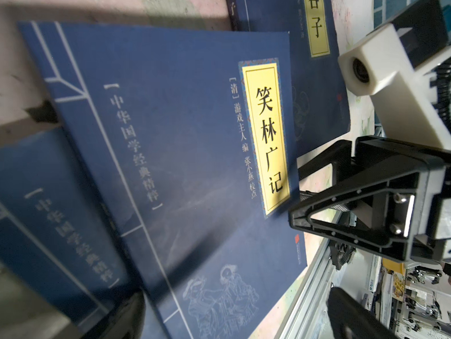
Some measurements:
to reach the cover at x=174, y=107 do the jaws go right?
No.
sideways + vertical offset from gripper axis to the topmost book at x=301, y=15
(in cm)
Right by 5.4cm, up by 13.0cm.
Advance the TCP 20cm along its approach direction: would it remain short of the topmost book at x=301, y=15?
No.
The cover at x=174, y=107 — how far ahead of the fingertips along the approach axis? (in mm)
30mm.
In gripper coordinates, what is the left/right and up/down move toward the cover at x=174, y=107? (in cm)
Left by 2.8cm, up by 7.6cm.
